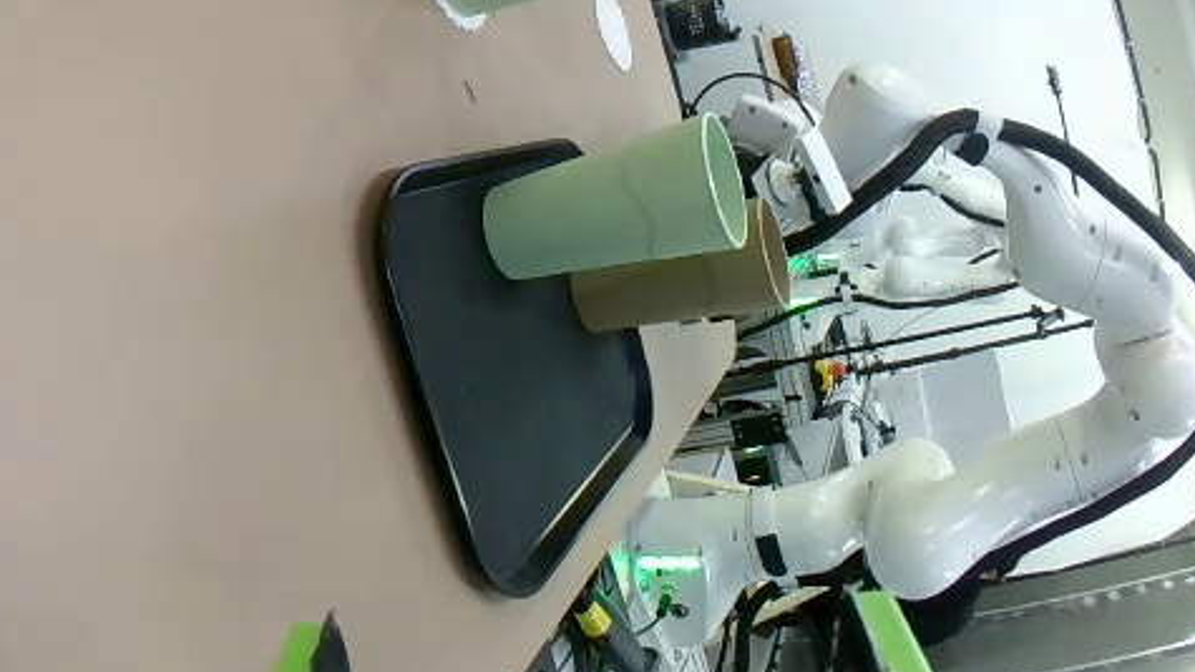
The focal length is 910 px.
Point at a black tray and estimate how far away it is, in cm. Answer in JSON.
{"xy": [534, 406], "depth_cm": 61.0}
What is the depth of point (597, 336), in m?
0.74
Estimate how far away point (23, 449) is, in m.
0.26
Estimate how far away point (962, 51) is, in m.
3.22
